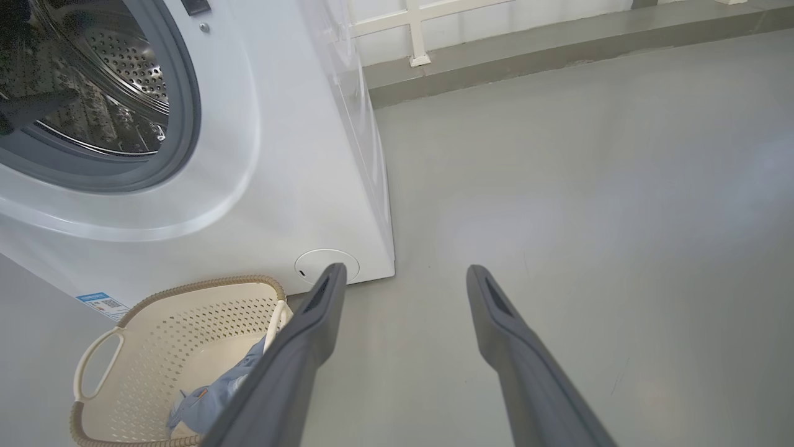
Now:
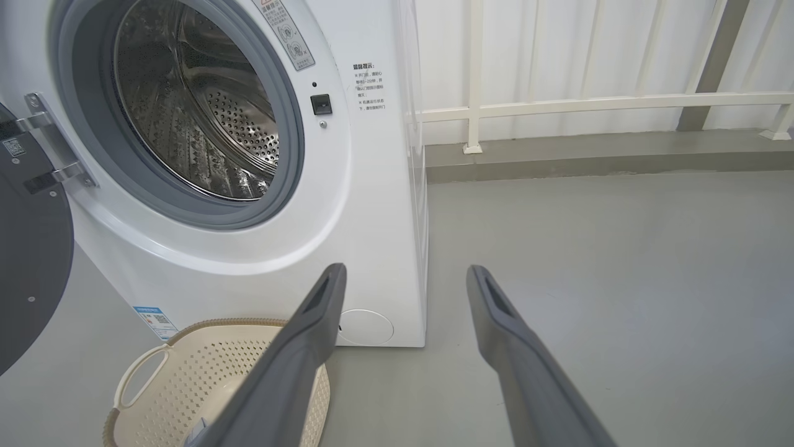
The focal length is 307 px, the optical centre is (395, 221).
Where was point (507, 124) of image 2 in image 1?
[455, 26]
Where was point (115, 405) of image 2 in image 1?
[77, 398]
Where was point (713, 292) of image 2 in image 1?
[674, 168]
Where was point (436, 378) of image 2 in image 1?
[411, 300]
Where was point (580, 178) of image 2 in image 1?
[537, 75]
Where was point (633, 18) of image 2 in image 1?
out of view
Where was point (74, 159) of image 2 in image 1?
out of view
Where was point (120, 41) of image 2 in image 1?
out of view
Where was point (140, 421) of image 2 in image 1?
[111, 407]
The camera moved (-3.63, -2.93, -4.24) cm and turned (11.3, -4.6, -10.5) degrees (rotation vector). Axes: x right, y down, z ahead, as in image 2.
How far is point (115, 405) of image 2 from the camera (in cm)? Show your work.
In image 1: (77, 398)
Lens distortion: too large to triangulate
Depth ~ 39.1 cm
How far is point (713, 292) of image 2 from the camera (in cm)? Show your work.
In image 1: (674, 168)
Lens distortion: too large to triangulate
Depth ~ 57.7 cm
